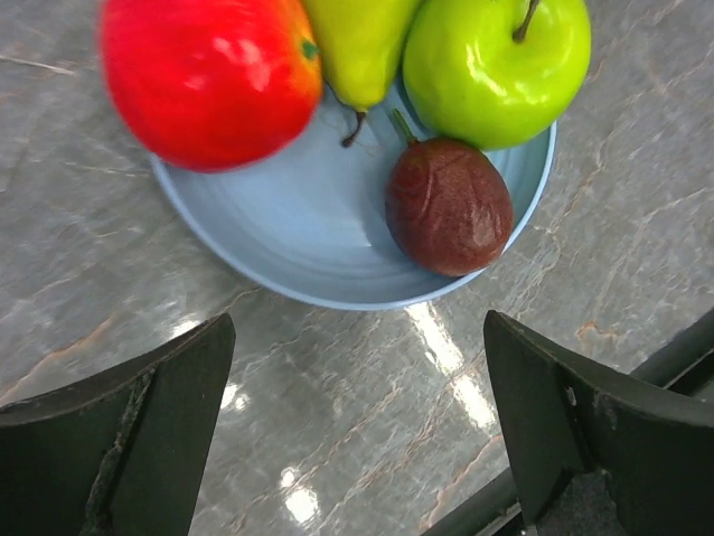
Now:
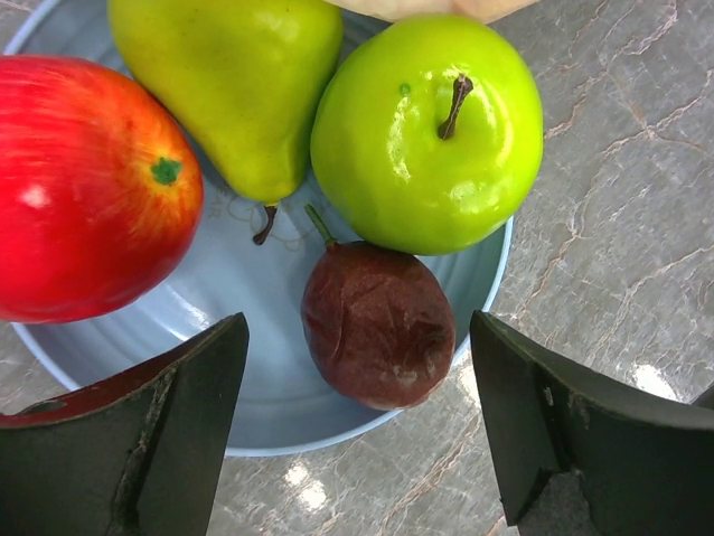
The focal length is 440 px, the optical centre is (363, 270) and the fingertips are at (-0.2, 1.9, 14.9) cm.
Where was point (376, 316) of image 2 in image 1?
[459, 179]
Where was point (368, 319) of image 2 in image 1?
[453, 181]
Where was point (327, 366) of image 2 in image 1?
[412, 227]
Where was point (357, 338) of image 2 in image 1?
[443, 198]
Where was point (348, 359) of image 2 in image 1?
[433, 217]
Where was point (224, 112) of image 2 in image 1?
[348, 16]
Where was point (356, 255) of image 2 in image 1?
[437, 142]
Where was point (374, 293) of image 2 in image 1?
[457, 163]
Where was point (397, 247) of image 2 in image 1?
[471, 137]
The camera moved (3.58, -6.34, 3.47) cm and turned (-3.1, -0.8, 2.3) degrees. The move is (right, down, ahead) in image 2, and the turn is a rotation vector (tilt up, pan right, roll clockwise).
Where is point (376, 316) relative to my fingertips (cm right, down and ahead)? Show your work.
Same point in image 1: (459, 179)
Lens distortion: small
With the camera's turn undone = (459, 179) rotated by (3.1, 0.8, -2.3) degrees = (462, 150)
Shift in y = 150 − 316 = -166 px
Pixels from centre = 150 − 270 = -120 px
Depth = (focal length × move down − pixels from centre × move ahead) / shift = (440 × (-6.34) − (-120) × 3.47) / (-166) = (-2789.6 − (-416.4)) / (-166) = -2373.2 / (-166) = 14.3 cm
Right of the camera = (x − centre x) × depth / focal length = (376 − 363) × 14.3 / 440 = 0.4 cm
Down from the camera = (y − centre y) × depth / focal length = (316 − 270) × 14.3 / 440 = 1.5 cm
From the fingertips = (right, down, depth) − fingertips = (0.4, 1.5, 14.3) − (-0.2, 1.9, 14.9) = (0.6, -0.4, -0.6) cm
If I closed now, would that point be between the fingertips? yes
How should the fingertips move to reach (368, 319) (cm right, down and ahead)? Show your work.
Same point in image 1: (453, 181)
Lens distortion: small
With the camera's turn undone = (453, 181) rotated by (3.1, 0.8, -2.3) degrees = (456, 152)
Shift in y = 152 − 319 = -167 px
Pixels from centre = 152 − 270 = -118 px
Depth = (focal length × move down − pixels from centre × move ahead) / shift = (440 × (-6.34) − (-118) × 3.47) / (-167) = (-2789.6 − (-409.46)) / (-167) = -2380.14 / (-167) = 14.3 cm
Right of the camera = (x − centre x) × depth / focal length = (368 − 363) × 14.3 / 440 = 0.2 cm
Down from the camera = (y − centre y) × depth / focal length = (319 − 270) × 14.3 / 440 = 1.6 cm
From the fingertips = (right, down, depth) − fingertips = (0.2, 1.6, 14.3) − (-0.2, 1.9, 14.9) = (0.4, -0.3, -0.6) cm
If I closed now, would that point be between the fingertips? yes
